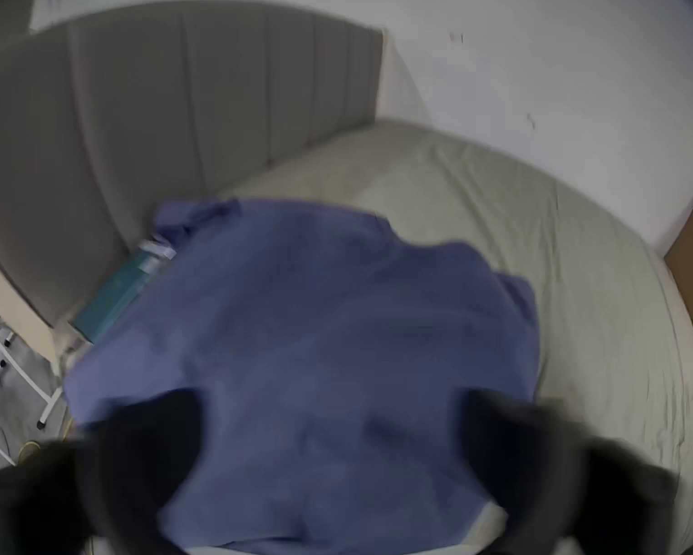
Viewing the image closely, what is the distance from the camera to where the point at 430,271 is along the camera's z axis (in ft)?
0.91

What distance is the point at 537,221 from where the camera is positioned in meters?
0.43

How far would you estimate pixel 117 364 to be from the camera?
157 millimetres

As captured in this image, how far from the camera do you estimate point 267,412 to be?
0.564ft

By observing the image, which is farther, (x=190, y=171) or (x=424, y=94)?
(x=424, y=94)

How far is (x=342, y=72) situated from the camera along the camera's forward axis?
532mm

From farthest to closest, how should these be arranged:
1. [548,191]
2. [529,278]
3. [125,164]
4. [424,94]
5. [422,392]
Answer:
[424,94], [548,191], [529,278], [125,164], [422,392]

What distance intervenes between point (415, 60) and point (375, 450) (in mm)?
1111

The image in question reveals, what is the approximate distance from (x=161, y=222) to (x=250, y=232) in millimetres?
124

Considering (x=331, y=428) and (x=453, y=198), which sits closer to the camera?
(x=331, y=428)

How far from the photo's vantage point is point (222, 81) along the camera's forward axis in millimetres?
284

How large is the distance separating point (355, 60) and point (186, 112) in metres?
0.53

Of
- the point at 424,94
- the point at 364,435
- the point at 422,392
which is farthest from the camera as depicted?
the point at 424,94

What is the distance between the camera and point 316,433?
165 mm

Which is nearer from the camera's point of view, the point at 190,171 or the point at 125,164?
the point at 125,164

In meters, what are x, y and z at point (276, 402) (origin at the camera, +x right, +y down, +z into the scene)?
(-0.053, 0.096, 0.179)

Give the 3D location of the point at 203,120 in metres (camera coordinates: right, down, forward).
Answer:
(-0.207, -0.231, 0.294)

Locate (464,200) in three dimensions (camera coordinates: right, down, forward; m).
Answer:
(0.217, -0.139, 0.429)

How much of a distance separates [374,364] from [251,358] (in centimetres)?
10.3

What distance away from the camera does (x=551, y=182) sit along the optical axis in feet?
2.07

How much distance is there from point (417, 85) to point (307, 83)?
1.916 ft

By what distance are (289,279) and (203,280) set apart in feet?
0.29

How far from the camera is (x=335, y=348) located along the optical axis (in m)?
0.22
